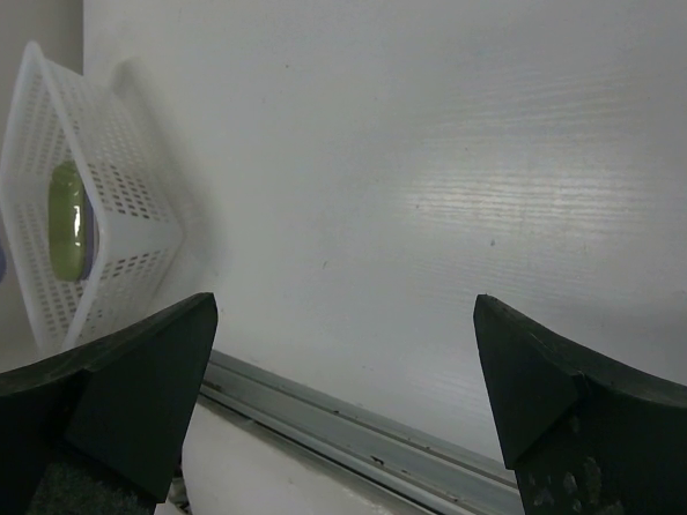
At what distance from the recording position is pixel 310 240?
0.384 metres

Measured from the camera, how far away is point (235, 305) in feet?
1.520

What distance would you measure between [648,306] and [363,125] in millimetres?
220

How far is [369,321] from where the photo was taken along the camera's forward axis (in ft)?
1.130

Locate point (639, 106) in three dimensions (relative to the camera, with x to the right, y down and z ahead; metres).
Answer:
(0.149, -0.076, 0.219)

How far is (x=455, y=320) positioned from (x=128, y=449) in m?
0.231

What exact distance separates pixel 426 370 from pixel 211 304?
0.205 meters

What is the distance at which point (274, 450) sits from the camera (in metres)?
0.423

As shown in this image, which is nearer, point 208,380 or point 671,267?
point 671,267

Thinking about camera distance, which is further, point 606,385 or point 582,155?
point 582,155

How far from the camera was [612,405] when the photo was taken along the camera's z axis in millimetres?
66

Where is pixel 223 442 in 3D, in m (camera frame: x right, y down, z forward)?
(-0.123, 0.192, 0.476)

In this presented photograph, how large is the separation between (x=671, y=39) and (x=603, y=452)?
0.228 meters

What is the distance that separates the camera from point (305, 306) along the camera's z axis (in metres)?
0.392

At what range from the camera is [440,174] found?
0.977ft

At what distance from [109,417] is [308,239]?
11.87 inches

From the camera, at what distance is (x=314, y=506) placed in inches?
15.28

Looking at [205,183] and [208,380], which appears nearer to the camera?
[205,183]

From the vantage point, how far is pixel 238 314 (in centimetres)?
45.9

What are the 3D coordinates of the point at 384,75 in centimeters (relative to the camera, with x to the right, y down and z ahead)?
(3.0, -13.2, 32.5)

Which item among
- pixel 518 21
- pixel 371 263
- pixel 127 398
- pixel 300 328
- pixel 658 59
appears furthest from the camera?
pixel 300 328

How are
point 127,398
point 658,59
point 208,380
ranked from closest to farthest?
point 127,398 < point 658,59 < point 208,380

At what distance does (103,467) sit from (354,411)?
11.48 inches
